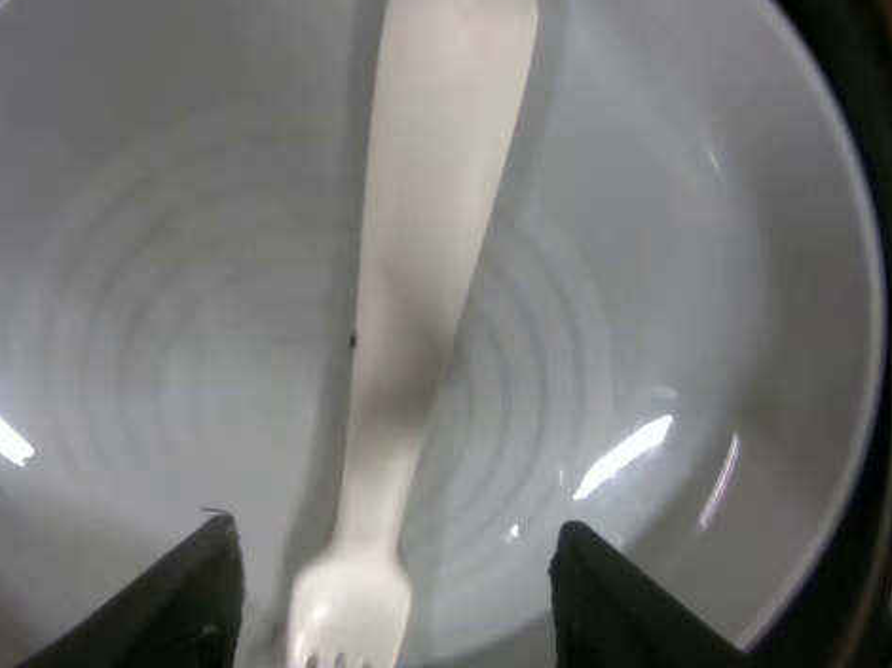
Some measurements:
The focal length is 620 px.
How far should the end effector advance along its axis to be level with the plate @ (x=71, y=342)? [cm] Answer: Still 3.5 centimeters.
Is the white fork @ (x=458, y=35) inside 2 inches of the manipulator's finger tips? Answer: No.
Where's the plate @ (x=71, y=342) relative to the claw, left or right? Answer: Looks like left.
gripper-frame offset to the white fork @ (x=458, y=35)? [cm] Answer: Move 1.1 centimeters to the right, 7.3 centimeters up and 3.4 centimeters forward.
